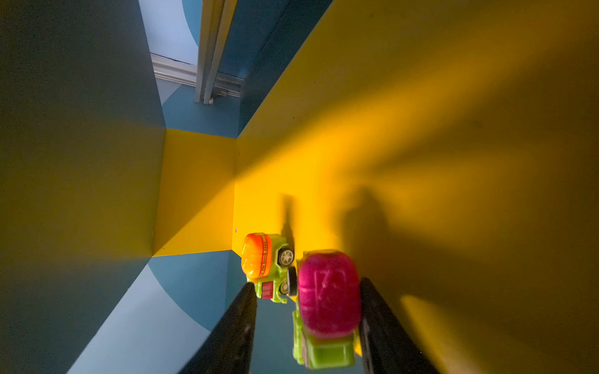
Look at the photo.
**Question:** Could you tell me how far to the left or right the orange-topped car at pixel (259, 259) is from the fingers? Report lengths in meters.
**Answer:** 0.030 meters to the left

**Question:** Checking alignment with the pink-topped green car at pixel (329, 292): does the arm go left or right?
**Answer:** Right

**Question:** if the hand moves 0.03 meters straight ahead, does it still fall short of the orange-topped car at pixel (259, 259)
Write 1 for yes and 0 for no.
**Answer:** 1

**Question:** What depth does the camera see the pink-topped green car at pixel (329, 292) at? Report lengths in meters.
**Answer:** Around 0.086 meters

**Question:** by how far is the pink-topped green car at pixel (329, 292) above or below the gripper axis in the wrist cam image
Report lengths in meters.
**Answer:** 0.010 meters up

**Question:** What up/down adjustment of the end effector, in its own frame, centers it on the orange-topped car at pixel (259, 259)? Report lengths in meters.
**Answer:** 0.032 meters down

